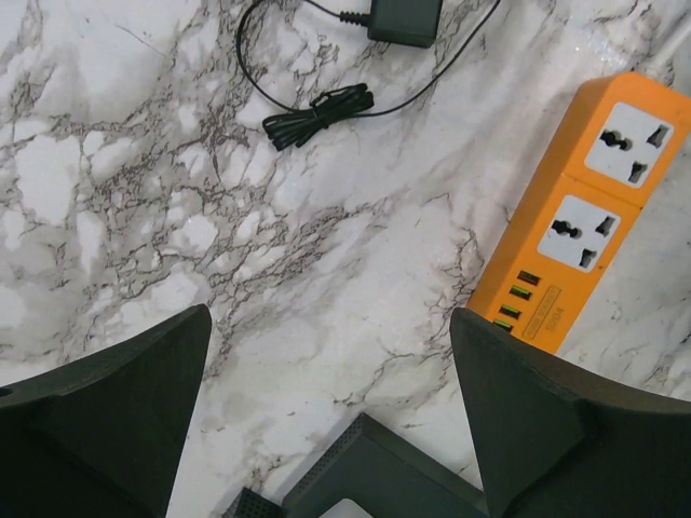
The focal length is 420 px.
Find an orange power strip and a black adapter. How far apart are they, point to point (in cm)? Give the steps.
Orange power strip: pixel (624, 126), depth ≈ 20.9 cm
Black adapter: pixel (404, 22), depth ≈ 20.6 cm
Difference in the image plane ≈ 12.1 cm
Depth difference = 20.9 − 20.6 = 0.3 cm
Total distance = √(difference in the image plane² + depth difference²) = √(12.1² + 0.3²) = 12.1 cm
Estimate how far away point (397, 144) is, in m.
0.25
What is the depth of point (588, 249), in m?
0.23
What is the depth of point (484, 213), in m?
0.26
